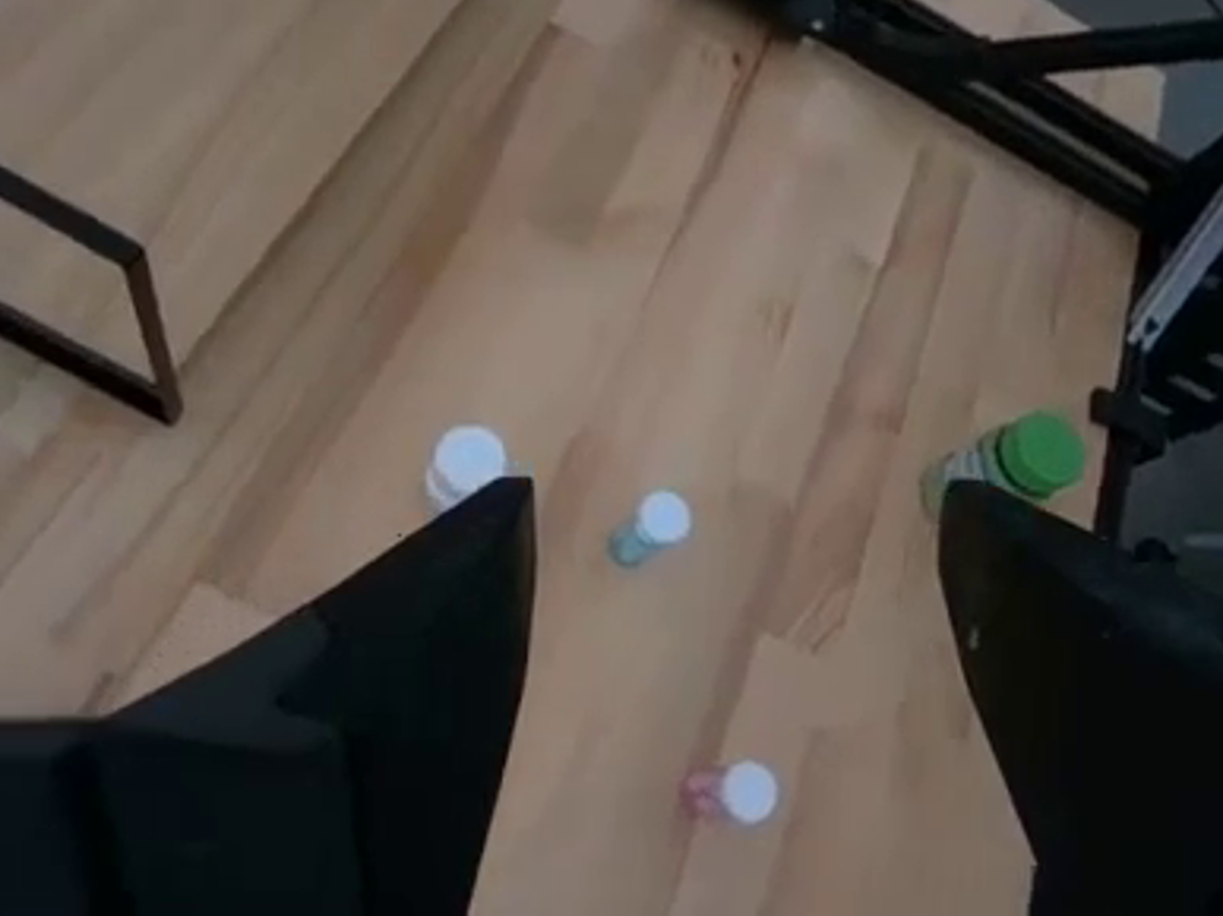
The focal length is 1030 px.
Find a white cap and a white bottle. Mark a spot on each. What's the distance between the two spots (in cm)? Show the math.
White cap: at (750, 791), depth ≈ 47.0 cm
White bottle: at (481, 446), depth ≈ 48.7 cm
Gap across the image ≈ 20.2 cm
Depth gap = 48.7 - 47.0 = 1.7 cm
Straight-line distance = sqrt(gap across the image^2 + depth gap^2) = sqrt(20.2^2 + 1.7^2) = 20.3 cm
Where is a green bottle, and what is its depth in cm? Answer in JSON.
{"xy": [1022, 456], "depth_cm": 56.2}
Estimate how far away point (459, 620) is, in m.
0.077
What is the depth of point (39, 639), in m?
0.453
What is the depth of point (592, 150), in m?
0.662
